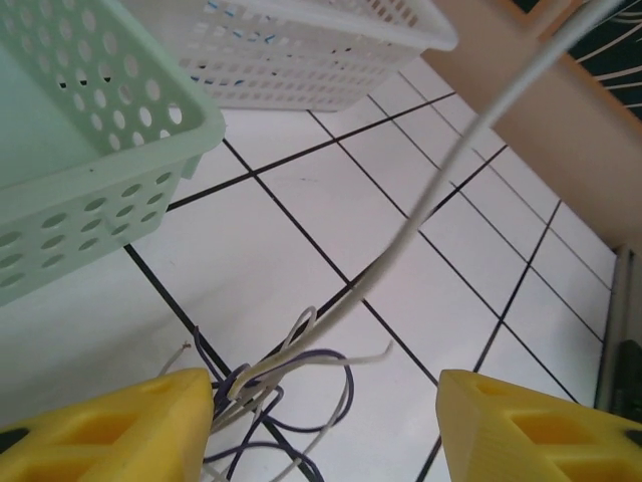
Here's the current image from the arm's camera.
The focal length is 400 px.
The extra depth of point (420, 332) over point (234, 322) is 2.3 inches.
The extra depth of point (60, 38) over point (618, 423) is 4.9 inches.
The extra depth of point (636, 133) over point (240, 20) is 11.6 inches.
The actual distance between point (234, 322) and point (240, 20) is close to 6.0 inches.
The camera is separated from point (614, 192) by 20.7 inches.
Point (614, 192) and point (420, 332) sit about 17.3 inches from each other.
